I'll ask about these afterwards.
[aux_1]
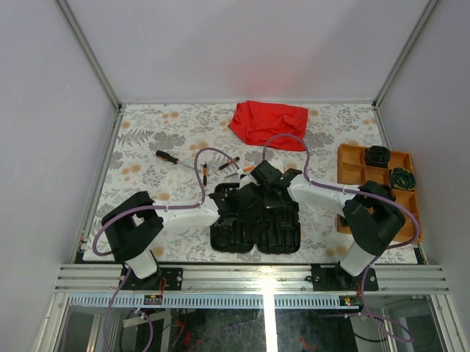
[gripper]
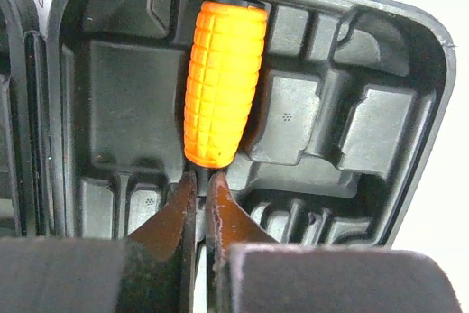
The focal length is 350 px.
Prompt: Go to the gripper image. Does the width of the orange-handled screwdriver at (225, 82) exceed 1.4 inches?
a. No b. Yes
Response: a.

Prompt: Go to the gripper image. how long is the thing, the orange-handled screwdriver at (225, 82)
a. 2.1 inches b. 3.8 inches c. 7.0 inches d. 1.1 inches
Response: a.

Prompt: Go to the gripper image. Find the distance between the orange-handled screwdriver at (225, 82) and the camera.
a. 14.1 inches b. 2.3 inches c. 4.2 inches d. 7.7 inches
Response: c.

